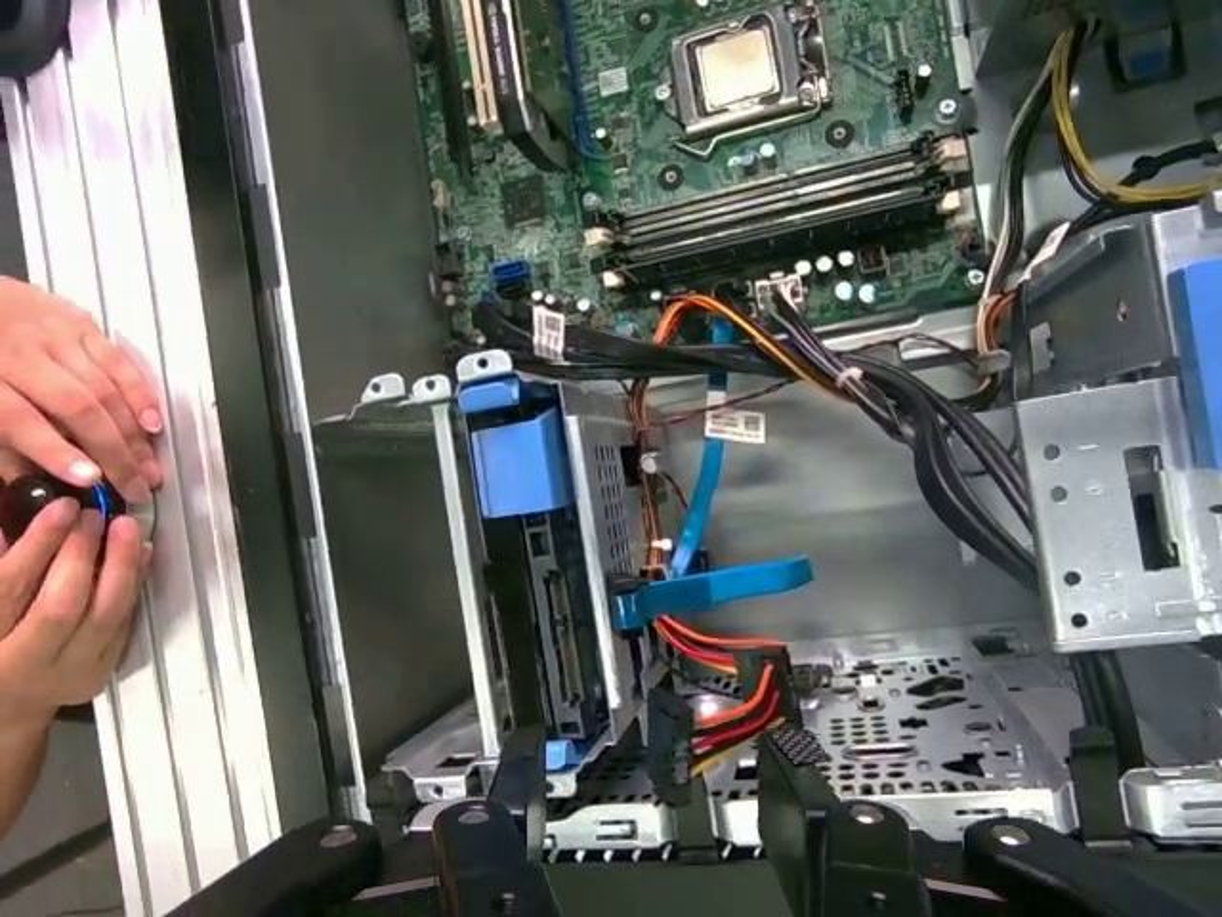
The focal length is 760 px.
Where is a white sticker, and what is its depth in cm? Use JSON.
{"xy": [548, 323], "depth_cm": 28.8}
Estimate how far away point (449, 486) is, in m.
0.229
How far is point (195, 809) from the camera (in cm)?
45.6
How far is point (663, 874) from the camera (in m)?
0.196
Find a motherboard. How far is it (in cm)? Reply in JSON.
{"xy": [638, 151], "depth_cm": 35.1}
